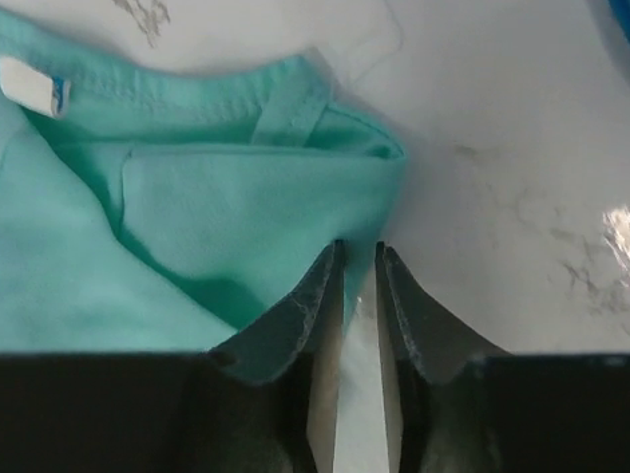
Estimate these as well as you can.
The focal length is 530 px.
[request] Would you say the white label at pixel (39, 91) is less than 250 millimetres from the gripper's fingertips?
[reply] yes
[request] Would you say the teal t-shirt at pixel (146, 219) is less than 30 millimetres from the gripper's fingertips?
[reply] no
